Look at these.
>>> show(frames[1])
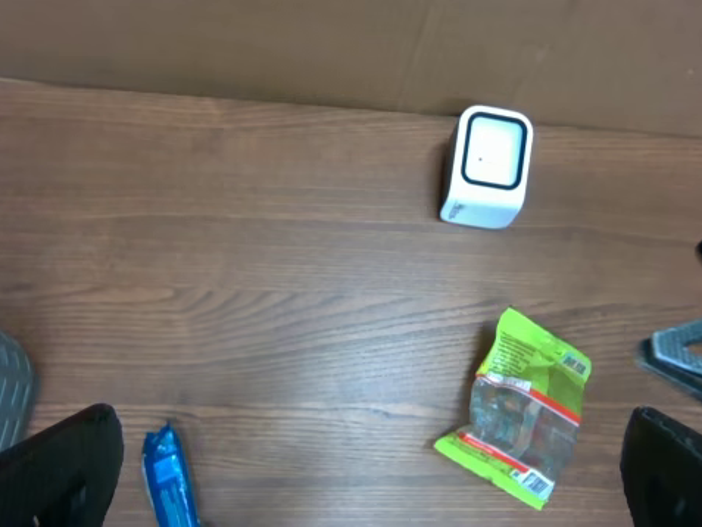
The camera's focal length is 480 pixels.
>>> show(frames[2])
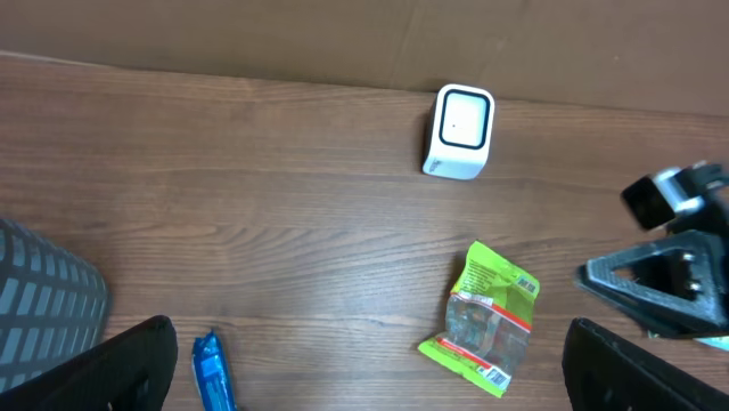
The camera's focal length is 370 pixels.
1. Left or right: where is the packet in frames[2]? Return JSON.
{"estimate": "right"}
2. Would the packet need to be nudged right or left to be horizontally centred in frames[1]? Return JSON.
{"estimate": "left"}
